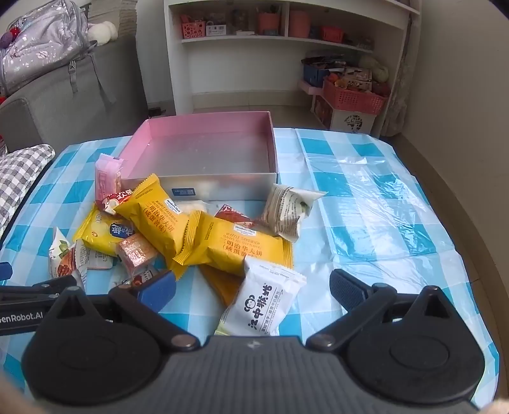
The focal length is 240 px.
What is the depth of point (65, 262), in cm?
20.4
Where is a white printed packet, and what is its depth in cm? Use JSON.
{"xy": [269, 289], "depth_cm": 20.0}
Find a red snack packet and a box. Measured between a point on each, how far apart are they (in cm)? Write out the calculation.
Red snack packet: pixel (226, 211), depth: about 26.6 cm
Box: pixel (214, 155), depth: about 39.6 cm
Difference across the image: about 10.6 cm
Depth difference = 39.6 - 26.6 = 13.0 cm
Total distance = sqrt(difference across the image^2 + depth difference^2) = sqrt(10.6^2 + 13.0^2) = 16.8 cm
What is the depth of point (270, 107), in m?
1.276
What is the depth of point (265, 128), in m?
0.435
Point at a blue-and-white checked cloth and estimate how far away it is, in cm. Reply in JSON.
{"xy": [375, 226], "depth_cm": 29.9}
